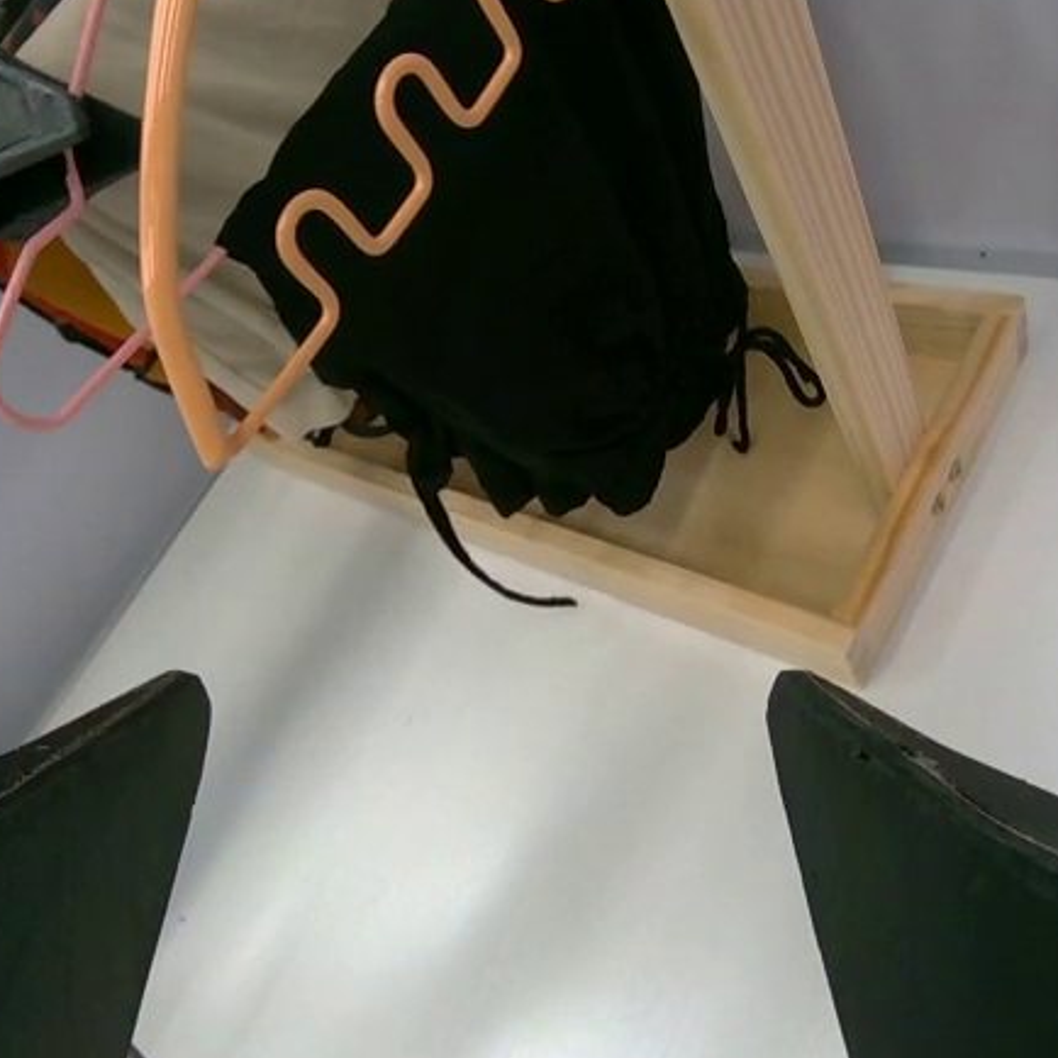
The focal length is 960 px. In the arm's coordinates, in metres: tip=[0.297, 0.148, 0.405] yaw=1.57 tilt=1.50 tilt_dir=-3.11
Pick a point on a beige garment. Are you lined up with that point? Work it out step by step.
Beige garment: pixel (279, 28)
Where the gripper would land if it went straight down: (865, 1046)
Gap right in the image ≈ -0.134 m
Gap up in the image ≈ 0.408 m
Image right, in the arm's axes = (cos(yaw), sin(yaw)) = (cos(1.57), sin(1.57)) = (0.001, 1.000)
Image up, in the arm's axes = (-sin(yaw), cos(yaw)) = (-1.000, 0.001)
Move = gap right × image right + gap up × image up = -0.134 × (0.001, 1.000) + 0.408 × (-1.000, 0.001) = (-0.408, -0.134) m
New position = tip + move = (0.297, 0.148) + (-0.408, -0.134) = (-0.111, 0.014) m
Length of the move = √((-0.408)² + (-0.134)²) = 0.429 m
Lined up (within 0.02 m)? 0.429 ≥ 0.02, so no
